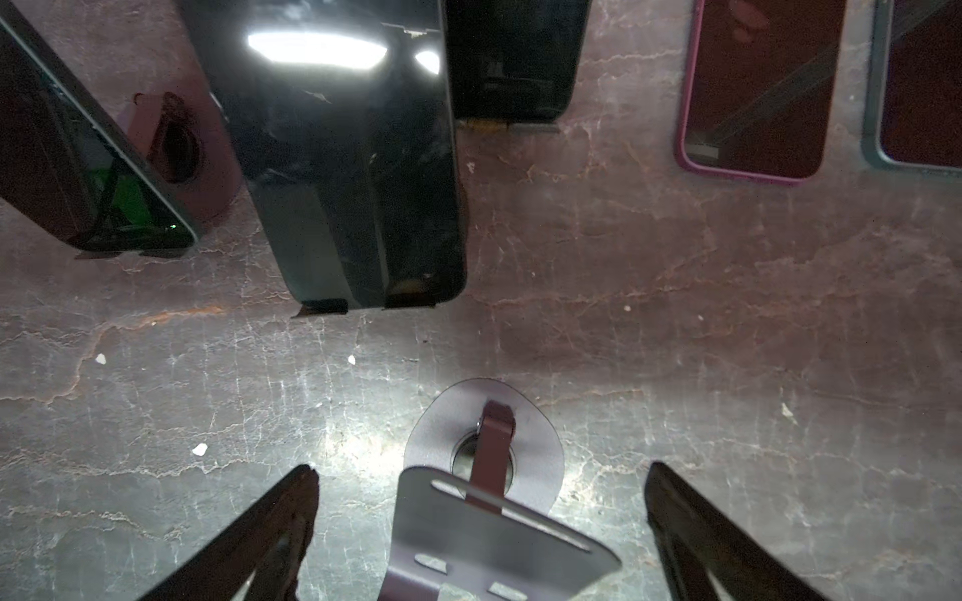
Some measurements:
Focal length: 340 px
### Across and up/down, how far is the propped phone @ <333, 156> from where the TCP is pointing in metres?
0.043 metres to the left and 0.075 metres up

### Give the along-axis distance from the fingertip plane to the propped phone @ <333, 156>. Measure in metres.
approximately 0.053 metres

